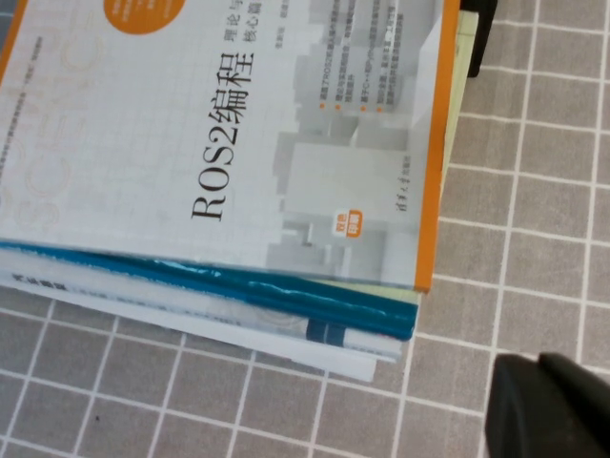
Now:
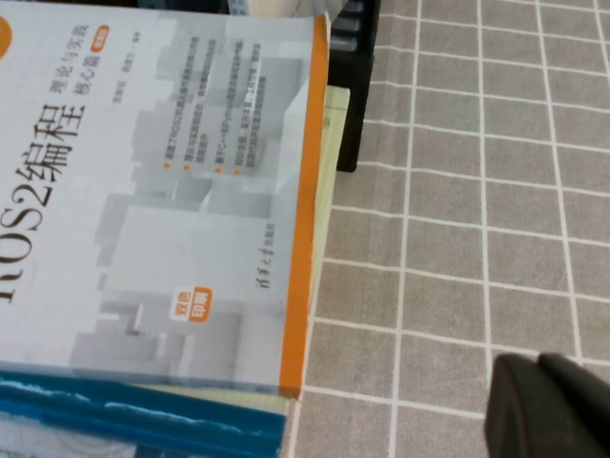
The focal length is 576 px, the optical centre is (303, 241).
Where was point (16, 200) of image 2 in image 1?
[212, 140]
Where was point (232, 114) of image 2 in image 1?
[373, 54]
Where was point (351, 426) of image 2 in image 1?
[463, 305]
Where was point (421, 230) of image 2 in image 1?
[537, 135]
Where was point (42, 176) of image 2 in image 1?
[228, 119]
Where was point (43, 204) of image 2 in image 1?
[232, 143]
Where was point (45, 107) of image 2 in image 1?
[222, 55]
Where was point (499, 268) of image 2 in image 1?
[607, 171]
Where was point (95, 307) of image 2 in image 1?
[279, 225]
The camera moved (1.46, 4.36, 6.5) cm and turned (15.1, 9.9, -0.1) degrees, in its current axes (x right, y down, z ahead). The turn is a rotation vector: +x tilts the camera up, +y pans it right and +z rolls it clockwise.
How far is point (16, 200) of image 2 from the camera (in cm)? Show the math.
Same point in image 1: (212, 140)
Lens distortion: small
Corrected for the turn = (212, 140) rotated by (-15.1, -9.9, 0.1) degrees = (107, 292)
Parallax in y = 292 - 200 = 92 px
Pixels from centre = 292 - 241 = 51 px
Depth = (focal length * move down - pixels from centre * move ahead) / parallax = (576 * 4.36 - 51 * 6.5) / 92 = (2511.36 - 331.5) / 92 = 2179.86 / 92 = 23.7 cm
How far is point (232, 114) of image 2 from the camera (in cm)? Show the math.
Same point in image 1: (373, 54)
Lens distortion: small
Corrected for the turn = (373, 54) rotated by (-15.1, -9.9, 0.1) degrees = (272, 213)
Parallax in y = 213 - 114 = 99 px
Pixels from centre = 213 - 241 = -28 px
Depth = (focal length * move down - pixels from centre * move ahead) / parallax = (576 * 4.36 - (-28) * 6.5) / 99 = (2511.36 - (-182)) / 99 = 2693.36 / 99 = 27.2 cm
